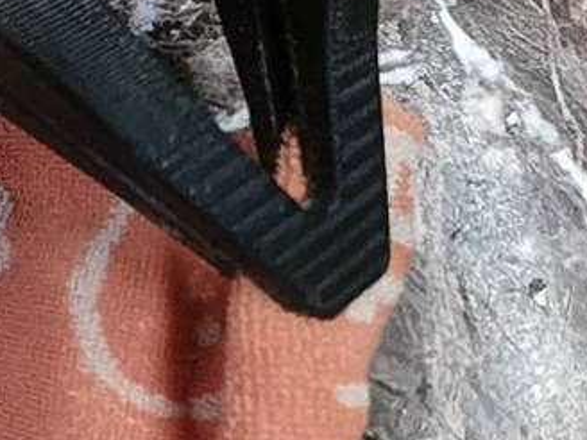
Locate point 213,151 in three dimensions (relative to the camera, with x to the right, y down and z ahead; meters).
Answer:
(-0.009, -0.008, 0.068)

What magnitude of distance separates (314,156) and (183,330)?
0.155ft

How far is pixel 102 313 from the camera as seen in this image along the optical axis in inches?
4.37

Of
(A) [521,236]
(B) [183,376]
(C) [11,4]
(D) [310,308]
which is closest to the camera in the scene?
(C) [11,4]

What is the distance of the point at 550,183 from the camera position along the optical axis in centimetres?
13.3

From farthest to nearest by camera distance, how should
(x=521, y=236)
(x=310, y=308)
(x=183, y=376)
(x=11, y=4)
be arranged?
(x=521, y=236) > (x=183, y=376) > (x=310, y=308) > (x=11, y=4)

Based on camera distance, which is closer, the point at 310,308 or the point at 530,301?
the point at 310,308

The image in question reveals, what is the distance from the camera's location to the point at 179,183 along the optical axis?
67 millimetres

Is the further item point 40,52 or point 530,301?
point 530,301

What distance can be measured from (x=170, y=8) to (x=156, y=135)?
3.68 inches

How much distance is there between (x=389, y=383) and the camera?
123mm

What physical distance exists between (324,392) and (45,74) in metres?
0.054

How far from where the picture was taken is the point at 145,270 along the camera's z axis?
0.113m

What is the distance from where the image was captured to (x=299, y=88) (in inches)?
3.23

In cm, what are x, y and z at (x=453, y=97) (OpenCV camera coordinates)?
(3.7, -2.9, 13.8)

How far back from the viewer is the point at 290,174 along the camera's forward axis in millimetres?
86

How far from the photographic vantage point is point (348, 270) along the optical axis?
8.3 centimetres

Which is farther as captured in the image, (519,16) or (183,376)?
(519,16)

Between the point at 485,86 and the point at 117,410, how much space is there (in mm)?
108

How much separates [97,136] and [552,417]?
10.9 cm

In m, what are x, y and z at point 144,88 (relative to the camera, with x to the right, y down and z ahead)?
(-0.015, -0.014, 0.061)

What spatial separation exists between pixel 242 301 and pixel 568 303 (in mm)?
81

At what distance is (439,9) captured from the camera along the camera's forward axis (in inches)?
5.69
